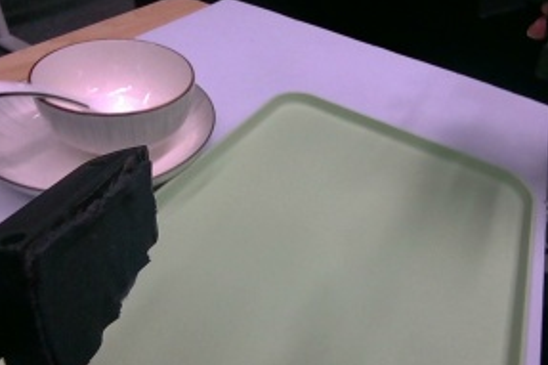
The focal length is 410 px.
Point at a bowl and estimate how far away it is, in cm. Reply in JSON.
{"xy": [128, 75], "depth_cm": 35.6}
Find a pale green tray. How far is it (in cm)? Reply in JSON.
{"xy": [337, 268], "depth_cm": 28.8}
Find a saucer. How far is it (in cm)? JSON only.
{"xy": [20, 151], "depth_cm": 31.9}
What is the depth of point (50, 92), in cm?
27.5
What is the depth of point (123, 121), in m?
0.277
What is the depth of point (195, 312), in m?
0.248
